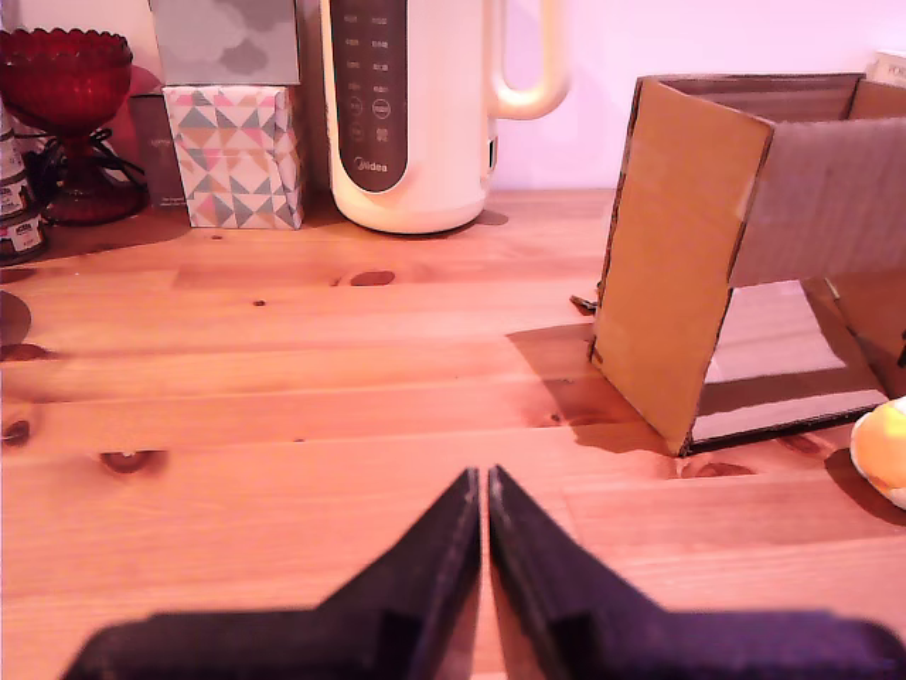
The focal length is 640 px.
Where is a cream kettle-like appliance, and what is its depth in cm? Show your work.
Pixel: (409, 115)
Edge pixels: (327, 117), (541, 117)
Size in the image = 541 - 327 = 214 px
Actual size ≈ 19.1 cm
Depth = focal length * actual size / size in the image = 640 * 19.1 / 214 = 57.1 cm
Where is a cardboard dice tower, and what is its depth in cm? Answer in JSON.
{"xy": [708, 269], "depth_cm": 30.1}
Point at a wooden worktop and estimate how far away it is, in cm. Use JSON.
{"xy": [285, 383], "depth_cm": 39.2}
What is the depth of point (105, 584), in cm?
26.8
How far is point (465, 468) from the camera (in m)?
0.333
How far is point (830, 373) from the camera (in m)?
0.373
